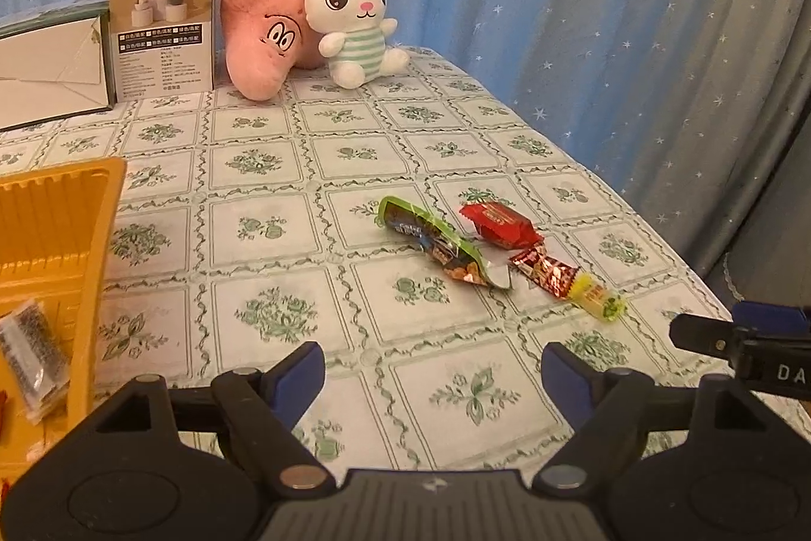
the red wrapper located at x=506, y=229_width = 3.1 cm.
the red wrapper located at x=506, y=229 z-depth = 32.6 cm.
range the red wrapper located at x=506, y=229 to the white plush rabbit located at x=344, y=5 = 34.8 cm.
depth at the white plush rabbit located at x=344, y=5 = 47.2 cm.
